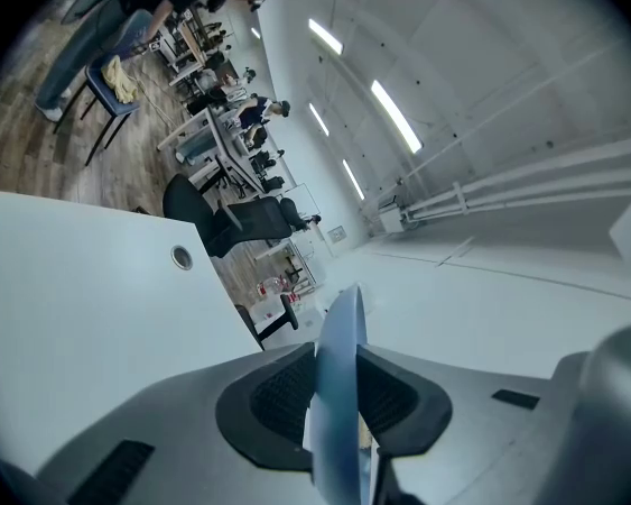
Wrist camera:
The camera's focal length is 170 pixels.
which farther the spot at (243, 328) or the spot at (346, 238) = The spot at (346, 238)
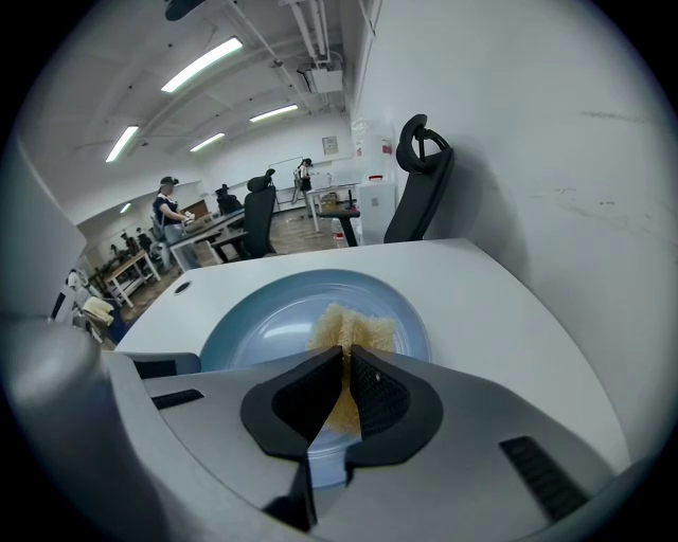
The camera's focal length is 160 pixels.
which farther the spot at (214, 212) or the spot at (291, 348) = The spot at (214, 212)
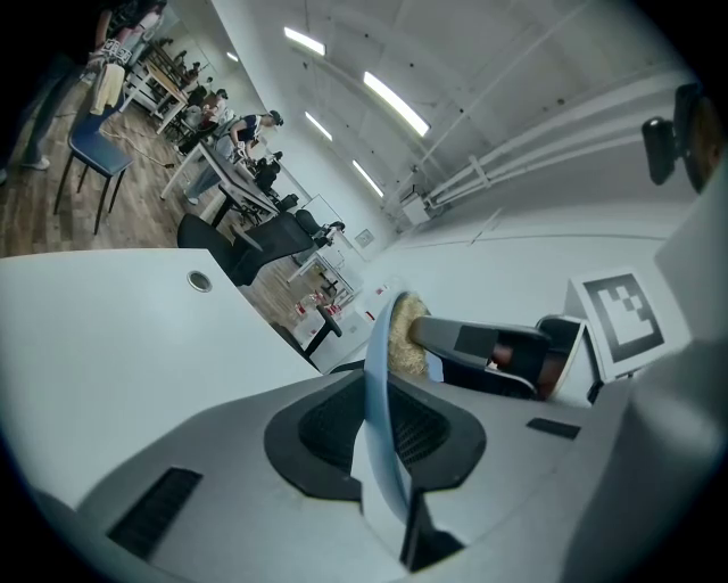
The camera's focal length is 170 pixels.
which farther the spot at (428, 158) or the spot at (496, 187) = The spot at (428, 158)
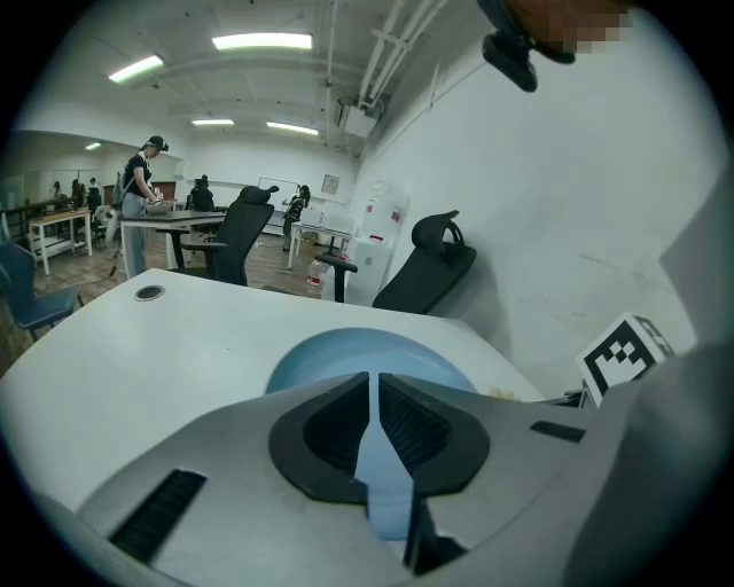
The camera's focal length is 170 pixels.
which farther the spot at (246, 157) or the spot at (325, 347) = The spot at (246, 157)
